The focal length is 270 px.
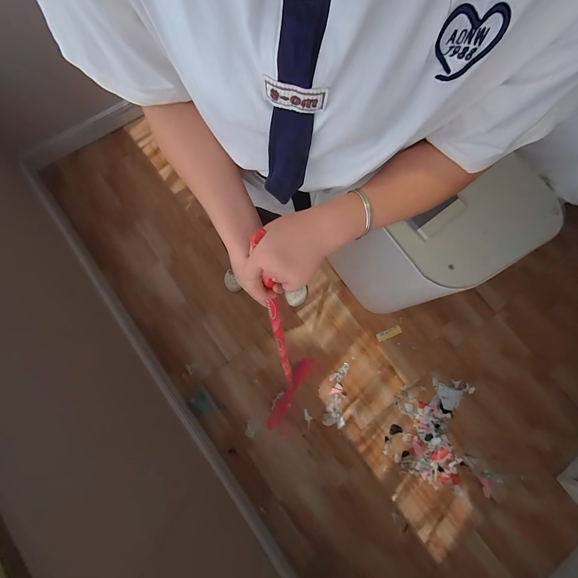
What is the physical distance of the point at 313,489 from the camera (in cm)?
115.2

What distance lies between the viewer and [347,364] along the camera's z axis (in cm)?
123.9

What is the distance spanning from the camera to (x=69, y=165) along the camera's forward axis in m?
1.313

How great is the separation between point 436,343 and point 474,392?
10.37 inches

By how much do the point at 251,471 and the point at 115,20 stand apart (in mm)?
1366

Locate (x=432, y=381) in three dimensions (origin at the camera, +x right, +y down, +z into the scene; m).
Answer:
(0.653, 0.419, 1.233)

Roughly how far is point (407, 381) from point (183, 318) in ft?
3.532

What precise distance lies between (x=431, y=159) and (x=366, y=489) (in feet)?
4.251

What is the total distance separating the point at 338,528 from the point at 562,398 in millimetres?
1165

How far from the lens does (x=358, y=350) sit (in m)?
1.274

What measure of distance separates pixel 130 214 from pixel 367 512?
5.660 feet

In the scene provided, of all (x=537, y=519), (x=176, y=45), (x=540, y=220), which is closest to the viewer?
(x=176, y=45)

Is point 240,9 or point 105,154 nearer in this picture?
point 240,9

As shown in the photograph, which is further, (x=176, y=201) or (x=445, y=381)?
(x=176, y=201)

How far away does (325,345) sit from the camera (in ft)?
4.110

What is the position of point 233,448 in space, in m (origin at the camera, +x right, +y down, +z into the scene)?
(-0.241, 0.688, 1.169)

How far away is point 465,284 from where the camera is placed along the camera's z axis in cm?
76.8

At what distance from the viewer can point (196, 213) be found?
137.4 cm

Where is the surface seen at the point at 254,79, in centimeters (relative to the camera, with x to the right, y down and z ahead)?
(-2.7, -16.2, 21.0)

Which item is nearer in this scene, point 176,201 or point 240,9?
point 240,9

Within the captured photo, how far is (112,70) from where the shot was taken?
28.7 cm

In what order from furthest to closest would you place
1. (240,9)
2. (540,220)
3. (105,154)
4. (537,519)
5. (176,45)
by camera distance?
1. (105,154)
2. (537,519)
3. (540,220)
4. (176,45)
5. (240,9)

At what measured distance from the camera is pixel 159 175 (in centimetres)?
141.8
